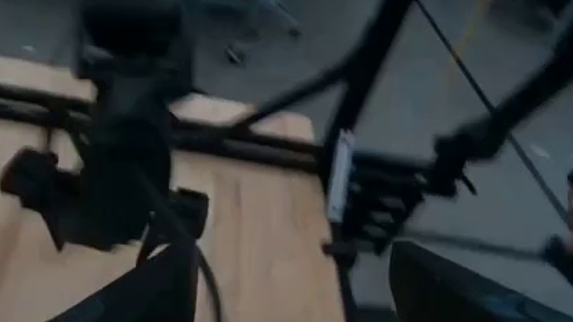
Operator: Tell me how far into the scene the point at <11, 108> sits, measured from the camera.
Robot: Looks like 73.3 cm.
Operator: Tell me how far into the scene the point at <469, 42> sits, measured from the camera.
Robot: Looks like 428.1 cm.
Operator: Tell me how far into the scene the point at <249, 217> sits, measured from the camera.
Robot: Looks like 71.8 cm.
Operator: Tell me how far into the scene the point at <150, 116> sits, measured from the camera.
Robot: Looks like 28.1 cm.
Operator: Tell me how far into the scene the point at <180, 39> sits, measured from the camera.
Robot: Looks like 31.9 cm.
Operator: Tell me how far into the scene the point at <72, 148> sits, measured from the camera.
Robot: Looks like 71.7 cm.
